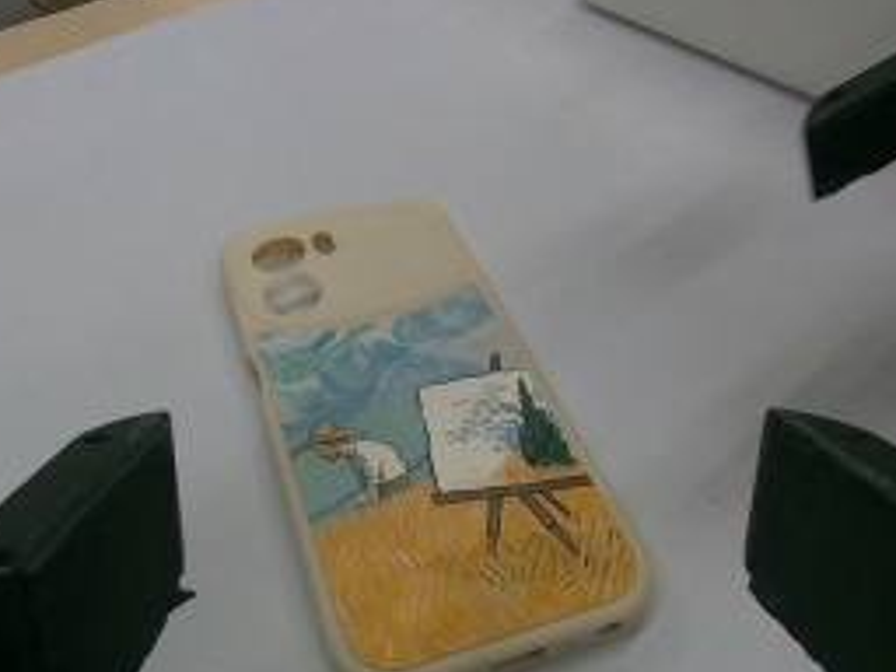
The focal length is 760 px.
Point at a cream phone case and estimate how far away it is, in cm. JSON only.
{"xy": [474, 565], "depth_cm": 18.1}
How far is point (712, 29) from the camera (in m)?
0.345
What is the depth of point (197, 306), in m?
0.255
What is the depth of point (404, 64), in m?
0.365
